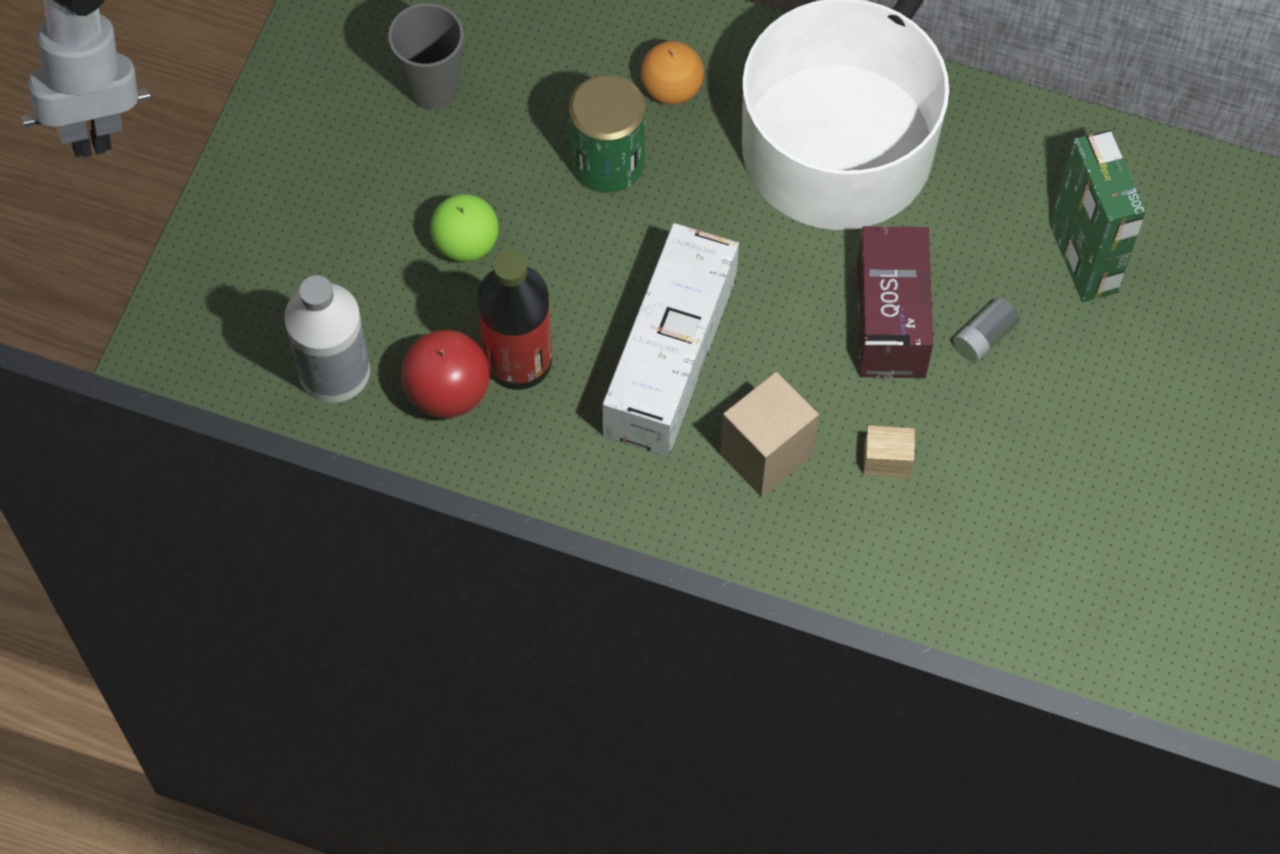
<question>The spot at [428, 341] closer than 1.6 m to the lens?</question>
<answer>No.</answer>
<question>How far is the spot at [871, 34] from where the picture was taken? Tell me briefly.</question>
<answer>Depth: 2.67 m.</answer>
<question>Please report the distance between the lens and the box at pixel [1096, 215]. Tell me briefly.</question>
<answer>Close to 2.50 m.</answer>
